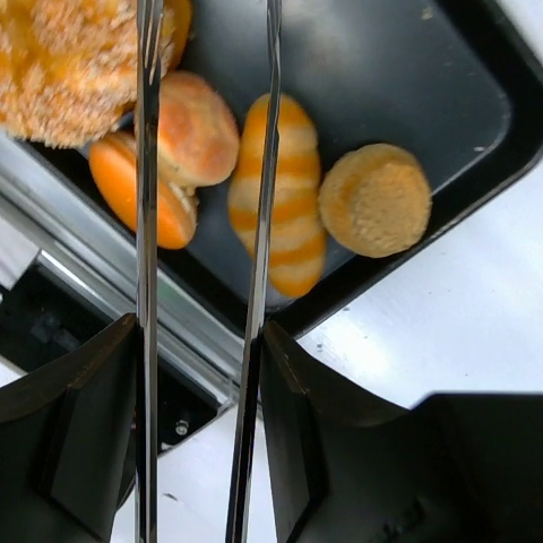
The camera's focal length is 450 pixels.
As the camera sees it, are both 'the gripper isn't right of the round bread at 376,195' and 'the round bread at 376,195 isn't left of the gripper' true?
yes
Rotate the picture so its left edge becomes the top. Is the round bread at 376,195 now below or above the bun at 197,125?
below
Which side of the image is free of the black rectangular tray at 436,78, right or left?
left
With x growing to the right, is centre_x minus the black rectangular tray at 436,78's x greater than zero?
no
